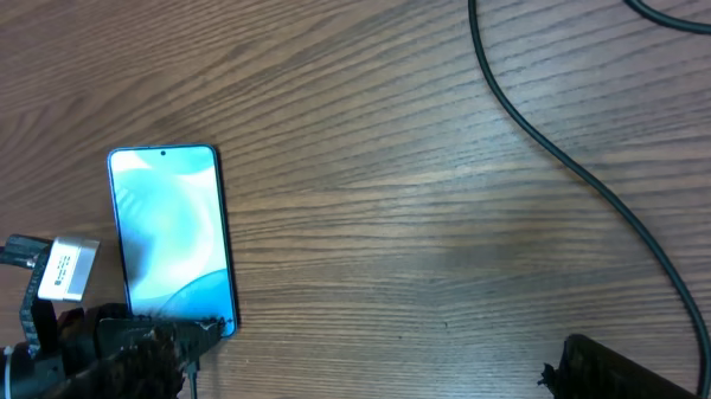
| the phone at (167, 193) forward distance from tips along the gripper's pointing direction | 22 centimeters |
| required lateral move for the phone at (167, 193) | left |
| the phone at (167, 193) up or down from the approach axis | down |
